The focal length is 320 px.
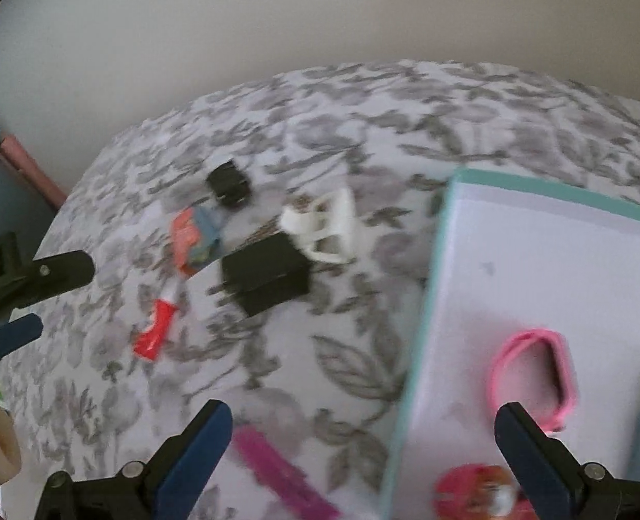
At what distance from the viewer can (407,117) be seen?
0.926 ft

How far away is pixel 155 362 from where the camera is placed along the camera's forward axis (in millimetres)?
238

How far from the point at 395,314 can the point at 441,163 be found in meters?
0.142

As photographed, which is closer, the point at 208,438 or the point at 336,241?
the point at 208,438

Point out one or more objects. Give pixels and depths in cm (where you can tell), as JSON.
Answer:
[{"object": "teal tray", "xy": [587, 194], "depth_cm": 16.3}, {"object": "pink band", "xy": [530, 375]}, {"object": "toy pup", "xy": [484, 506], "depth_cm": 9.1}]

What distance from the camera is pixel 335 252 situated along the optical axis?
0.710 ft

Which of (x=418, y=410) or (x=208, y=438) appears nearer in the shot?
(x=208, y=438)

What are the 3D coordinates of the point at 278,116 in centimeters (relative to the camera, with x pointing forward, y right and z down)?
(38.3, -5.8, -18.8)

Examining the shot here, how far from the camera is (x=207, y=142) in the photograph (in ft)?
1.354

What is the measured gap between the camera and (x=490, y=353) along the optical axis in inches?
6.24

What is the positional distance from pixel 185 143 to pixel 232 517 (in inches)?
18.92

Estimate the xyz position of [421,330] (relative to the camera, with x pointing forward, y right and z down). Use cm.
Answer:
(15.4, 5.2, 3.6)

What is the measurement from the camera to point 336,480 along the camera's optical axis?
15.0cm

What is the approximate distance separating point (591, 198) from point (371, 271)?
0.175m

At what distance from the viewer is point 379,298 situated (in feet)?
0.670

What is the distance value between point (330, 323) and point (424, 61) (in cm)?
39.5

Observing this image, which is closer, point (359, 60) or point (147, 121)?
point (359, 60)

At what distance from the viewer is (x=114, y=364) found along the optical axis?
25.5cm
